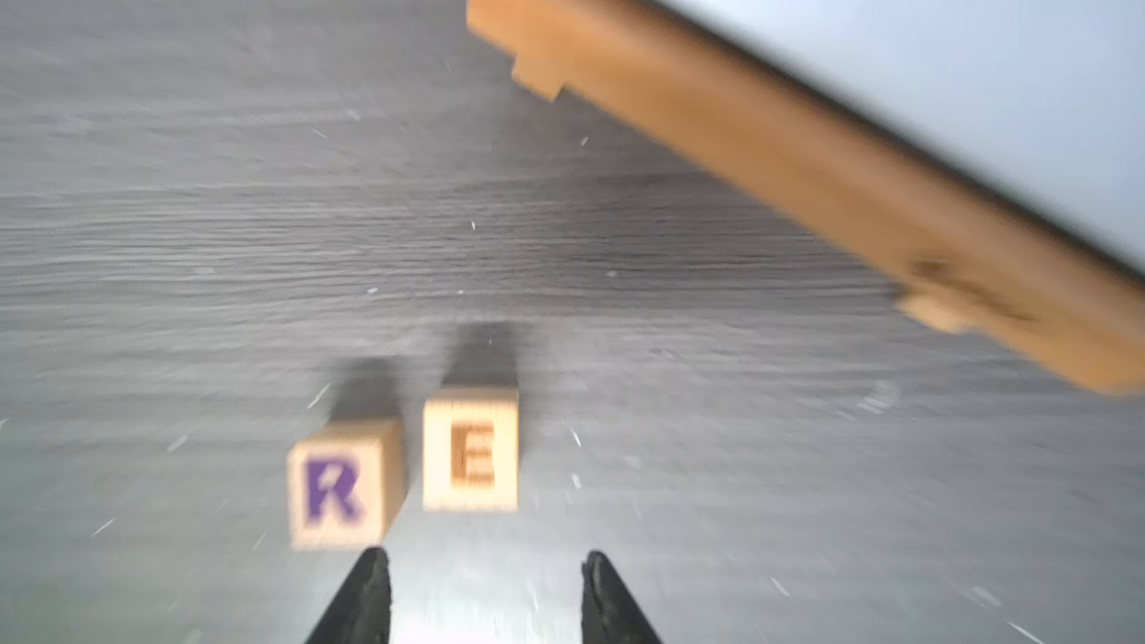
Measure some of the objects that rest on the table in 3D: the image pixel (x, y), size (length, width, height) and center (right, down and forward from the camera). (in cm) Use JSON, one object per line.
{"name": "wooden letter block", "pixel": [471, 434], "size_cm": [3.5, 3.1, 3.0], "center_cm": [-3.4, 3.7, 17.3]}

